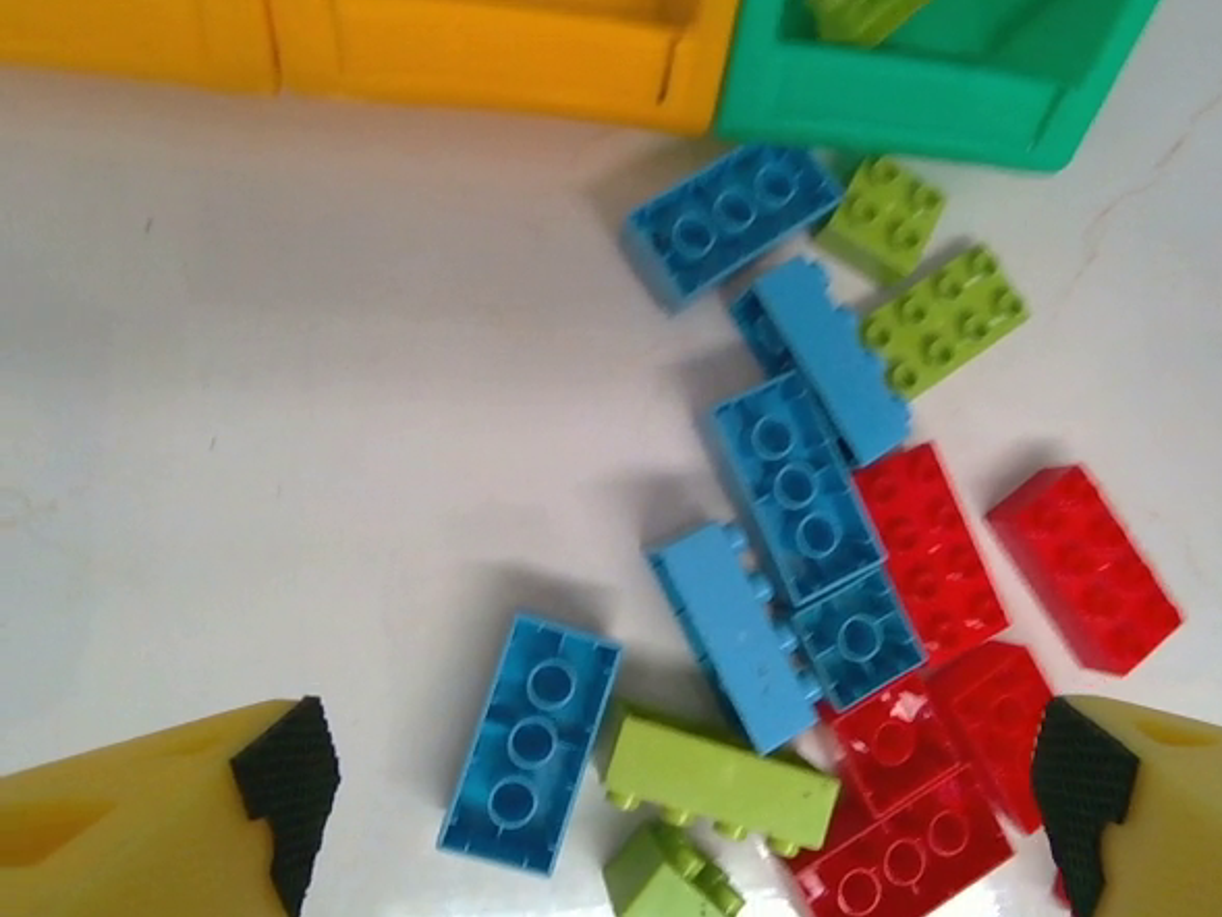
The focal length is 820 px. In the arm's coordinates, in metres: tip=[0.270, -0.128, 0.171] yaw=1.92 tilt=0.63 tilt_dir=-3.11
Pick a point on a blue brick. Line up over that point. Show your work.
Blue brick: at (716, 600)
Spot straight below the gripper: (567, 631)
Offset right in the image: about 0.039 m
Offset up in the image: about 0.009 m
Image right, in the arm's axes = (cos(yaw), sin(yaw)) = (cos(1.92), sin(1.92)) = (-0.342, 0.940)
Image up, in the arm's axes = (-sin(yaw), cos(yaw)) = (-0.940, -0.342)
Move = offset right * image right + offset up * image up = 0.039 * (-0.342, 0.940) + 0.009 * (-0.940, -0.342) = (-0.022, 0.034) m
Goal = tip + move = (0.270, -0.128) + (-0.022, 0.034) = (0.248, -0.094) m
Length of the move = sqrt((-0.022)^2 + 0.034^2) = 0.040 m
Lined up to begin with (within 0.02 m)? 0.040 >= 0.02, so no
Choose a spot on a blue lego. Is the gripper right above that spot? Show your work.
Blue lego: at (554, 673)
Spot straight below the gripper: (567, 631)
Offset right in the image: about -0.004 m
Offset up in the image: about -0.010 m
Image right, in the arm's axes = (cos(yaw), sin(yaw)) = (cos(1.92), sin(1.92)) = (-0.342, 0.940)
Image up, in the arm's axes = (-sin(yaw), cos(yaw)) = (-0.940, -0.342)
Move = offset right * image right + offset up * image up = -0.004 * (-0.342, 0.940) + (-0.010) * (-0.940, -0.342) = (0.011, 0.000) m
Goal = tip + move = (0.270, -0.128) + (0.011, 0.000) = (0.281, -0.128) m
Length of the move = sqrt(0.011^2 + 0.000^2) = 0.011 m
Lined up (within 0.02 m)? 0.011 < 0.02, so yes
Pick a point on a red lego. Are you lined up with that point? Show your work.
Red lego: at (1094, 586)
Spot straight below the gripper: (567, 631)
Offset right in the image: about 0.168 m
Offset up in the image: about 0.009 m
Image right, in the arm's axes = (cos(yaw), sin(yaw)) = (cos(1.92), sin(1.92)) = (-0.342, 0.940)
Image up, in the arm's axes = (-sin(yaw), cos(yaw)) = (-0.940, -0.342)
Move = offset right * image right + offset up * image up = 0.168 * (-0.342, 0.940) + 0.009 * (-0.940, -0.342) = (-0.066, 0.155) m
Goal = tip + move = (0.270, -0.128) + (-0.066, 0.155) = (0.204, 0.027) m
Length of the move = sqrt((-0.066)^2 + 0.155^2) = 0.168 m
Lined up (within 0.02 m)? 0.168 >= 0.02, so no
